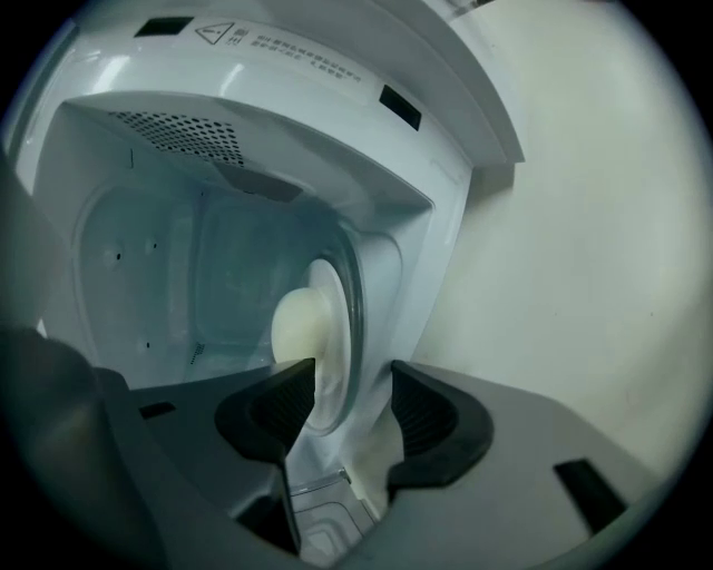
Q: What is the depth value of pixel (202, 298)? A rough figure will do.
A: 238 millimetres
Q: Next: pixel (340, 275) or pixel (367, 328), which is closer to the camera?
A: Pixel (367, 328)
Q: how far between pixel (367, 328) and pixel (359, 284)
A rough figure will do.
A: 31 millimetres
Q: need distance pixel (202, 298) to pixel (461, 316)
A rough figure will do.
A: 371 millimetres
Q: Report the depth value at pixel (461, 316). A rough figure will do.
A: 103 millimetres
